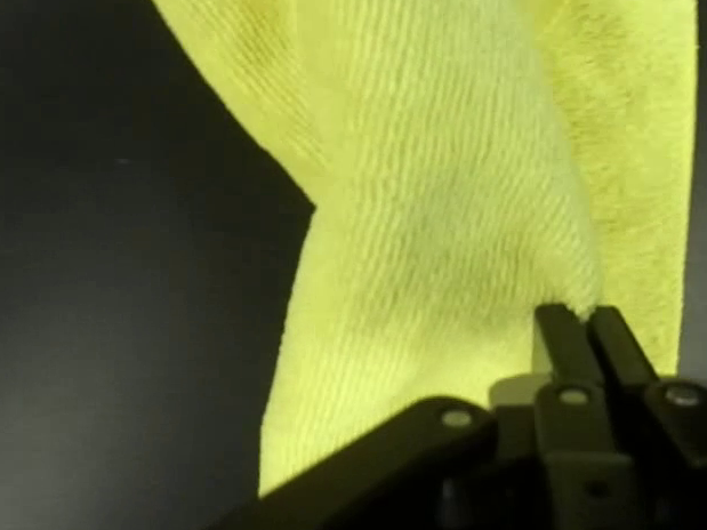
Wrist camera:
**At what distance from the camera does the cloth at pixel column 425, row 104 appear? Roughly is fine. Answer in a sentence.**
The distance from the camera to the cloth at pixel column 425, row 104 is 15 cm.

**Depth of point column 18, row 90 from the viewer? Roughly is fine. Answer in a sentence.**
The picture puts point column 18, row 90 at a depth of 23 cm.

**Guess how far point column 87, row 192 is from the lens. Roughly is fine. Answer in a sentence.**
From the lens, point column 87, row 192 is about 24 cm away.

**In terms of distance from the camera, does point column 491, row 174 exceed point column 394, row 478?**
Yes

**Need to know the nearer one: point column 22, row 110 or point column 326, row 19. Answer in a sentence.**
Measured from the camera, the closer of point column 22, row 110 and point column 326, row 19 is point column 326, row 19.

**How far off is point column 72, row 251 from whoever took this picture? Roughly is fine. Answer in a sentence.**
The z-distance from the camera to point column 72, row 251 is 25 cm.

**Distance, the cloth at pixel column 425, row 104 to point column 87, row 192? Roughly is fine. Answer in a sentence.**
Going straight from the cloth at pixel column 425, row 104 to point column 87, row 192 covers 13 cm.

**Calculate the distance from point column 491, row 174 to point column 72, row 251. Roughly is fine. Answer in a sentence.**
As the crow flies, point column 491, row 174 to point column 72, row 251 is 14 cm.

